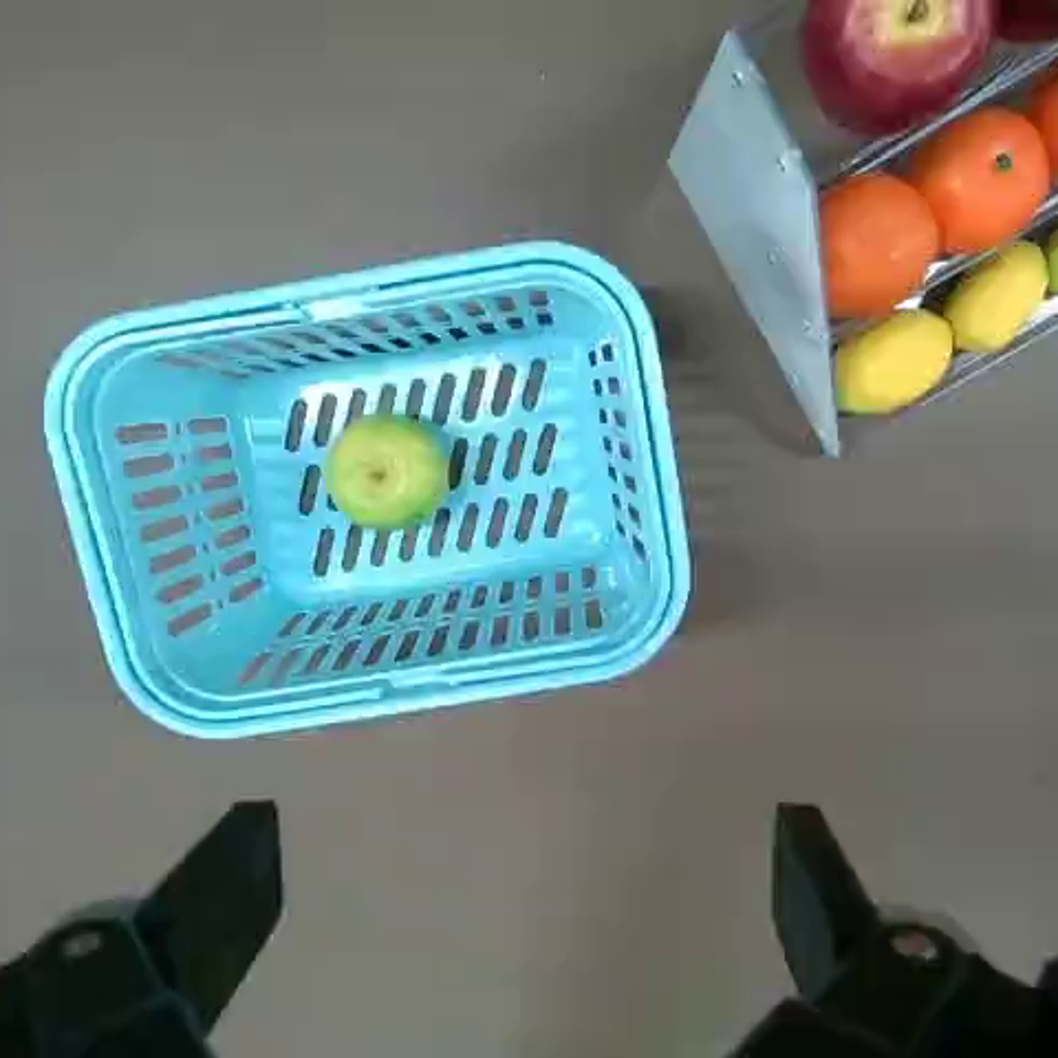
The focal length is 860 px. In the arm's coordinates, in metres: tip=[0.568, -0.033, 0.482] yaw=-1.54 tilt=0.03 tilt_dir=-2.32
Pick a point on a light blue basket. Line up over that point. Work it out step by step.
Light blue basket: at (342, 289)
Going straight down, the gripper lands at: (563, 514)
Offset right in the picture: about -0.109 m
Offset up in the picture: about 0.137 m
Picture right, in the arm's axes = (cos(yaw), sin(yaw)) = (cos(-1.54), sin(-1.54)) = (0.031, -1.000)
Picture up, in the arm's axes = (-sin(yaw), cos(yaw)) = (1.000, 0.031)
Move = offset right * picture right + offset up * picture up = -0.109 * (0.031, -1.000) + 0.137 * (1.000, 0.031) = (0.134, 0.113) m
Target = tip + move = (0.568, -0.033) + (0.134, 0.113) = (0.702, 0.080) m
Distance to move = sqrt(0.134^2 + 0.113^2) = 0.175 m
Lined up already (within 0.02 m)? 0.175 >= 0.02, so no
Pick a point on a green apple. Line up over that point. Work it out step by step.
Green apple: at (389, 472)
Going straight down, the gripper lands at: (563, 514)
Offset right in the picture: about -0.113 m
Offset up in the picture: about 0.036 m
Picture right, in the arm's axes = (cos(yaw), sin(yaw)) = (cos(-1.54), sin(-1.54)) = (0.031, -1.000)
Picture up, in the arm's axes = (-sin(yaw), cos(yaw)) = (1.000, 0.031)
Move = offset right * picture right + offset up * picture up = -0.113 * (0.031, -1.000) + 0.036 * (1.000, 0.031) = (0.032, 0.114) m
Target = tip + move = (0.568, -0.033) + (0.032, 0.114) = (0.600, 0.081) m
Distance to move = sqrt(0.032^2 + 0.114^2) = 0.118 m
Lined up already (within 0.02 m)? 0.118 >= 0.02, so no
